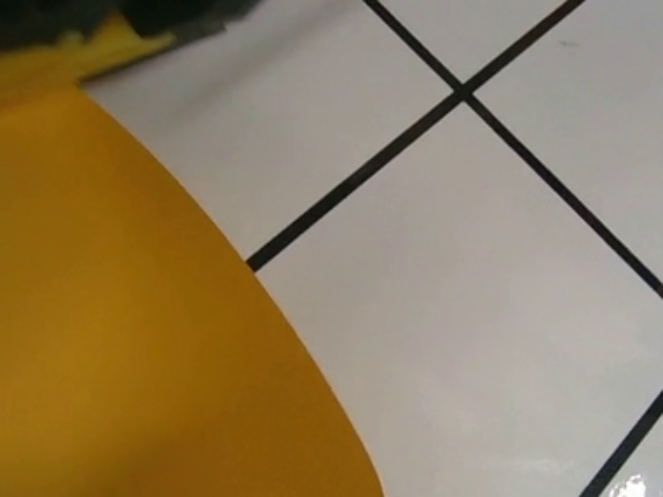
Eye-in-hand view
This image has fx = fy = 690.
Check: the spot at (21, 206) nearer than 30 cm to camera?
Yes.
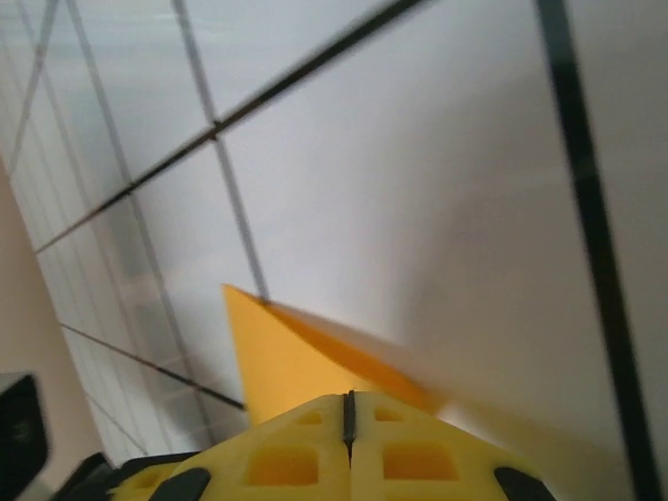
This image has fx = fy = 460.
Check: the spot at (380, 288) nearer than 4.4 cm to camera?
No.
